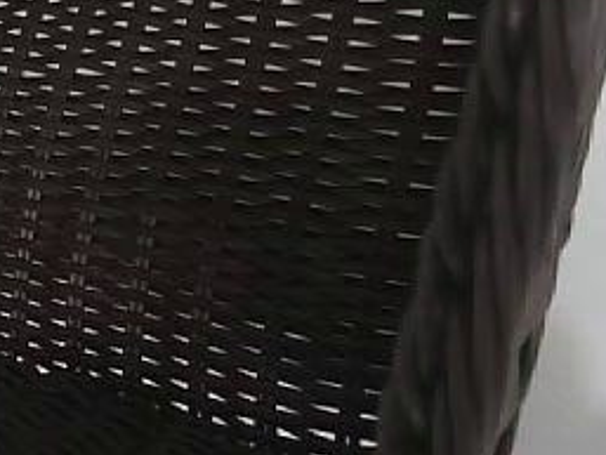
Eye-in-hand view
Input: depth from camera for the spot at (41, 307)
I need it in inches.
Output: That's 14.6in.
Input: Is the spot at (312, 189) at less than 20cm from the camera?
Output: No
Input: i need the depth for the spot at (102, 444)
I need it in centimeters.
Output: Roughly 32.2cm from the viewpoint.
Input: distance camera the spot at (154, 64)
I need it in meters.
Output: Close to 0.382m.
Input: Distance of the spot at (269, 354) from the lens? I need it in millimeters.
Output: Close to 338mm.
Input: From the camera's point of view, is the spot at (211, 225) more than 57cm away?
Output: No
